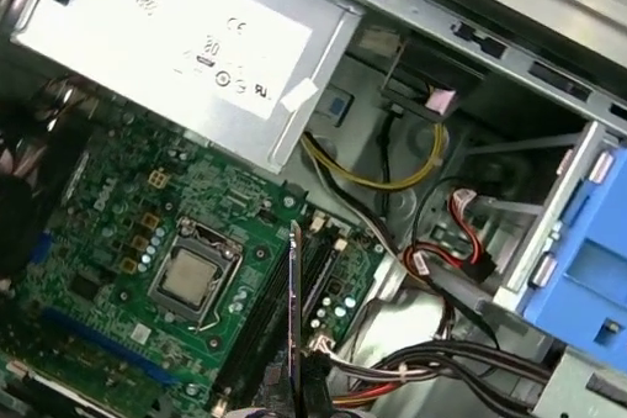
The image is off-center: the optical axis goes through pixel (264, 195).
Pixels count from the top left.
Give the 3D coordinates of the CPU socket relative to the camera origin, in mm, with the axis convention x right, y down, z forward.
(-47, 52, 352)

